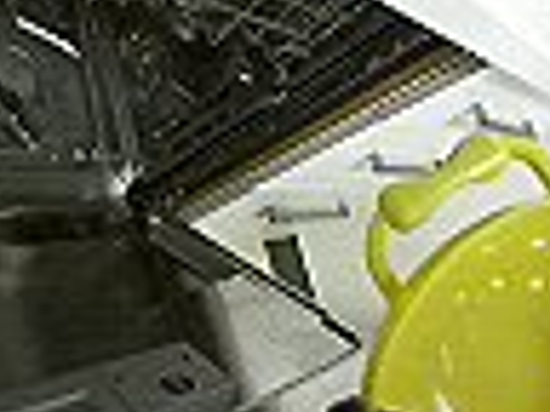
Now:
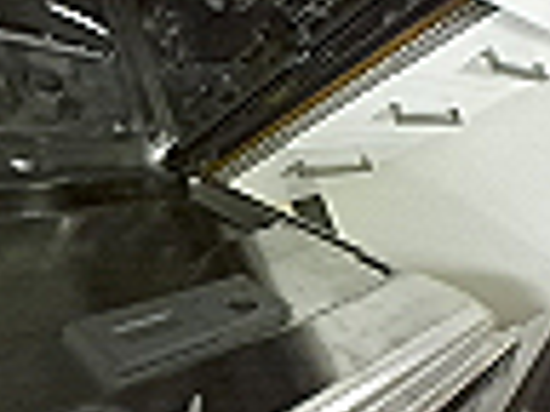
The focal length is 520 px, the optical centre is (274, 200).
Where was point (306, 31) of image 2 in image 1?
[284, 71]
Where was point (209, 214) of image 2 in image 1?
[169, 259]
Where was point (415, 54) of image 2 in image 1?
[400, 103]
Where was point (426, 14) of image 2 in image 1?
[413, 64]
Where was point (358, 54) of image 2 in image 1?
[337, 99]
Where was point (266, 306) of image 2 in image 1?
[204, 386]
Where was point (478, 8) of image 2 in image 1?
[468, 61]
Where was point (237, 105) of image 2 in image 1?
[207, 143]
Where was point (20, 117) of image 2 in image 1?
out of view
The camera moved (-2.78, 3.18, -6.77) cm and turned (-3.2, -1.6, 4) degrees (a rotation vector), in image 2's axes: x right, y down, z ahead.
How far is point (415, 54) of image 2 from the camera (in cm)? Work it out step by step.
Same point in image 1: (400, 103)
Lens distortion: small
Without the rotation = (400, 103) rotated by (3.2, 1.6, -4) degrees = (409, 63)
Parallax in y = 63 − 54 = 9 px, too small to triangulate
Estimated depth ≈ 70.2 cm
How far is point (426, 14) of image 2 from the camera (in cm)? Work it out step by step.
Same point in image 1: (413, 64)
Lens distortion: small
Without the rotation = (413, 64) rotated by (3.2, 1.6, -4) degrees = (420, 21)
Parallax in y = 21 − 14 = 7 px, too small to triangulate
Estimated depth ≈ 67.0 cm
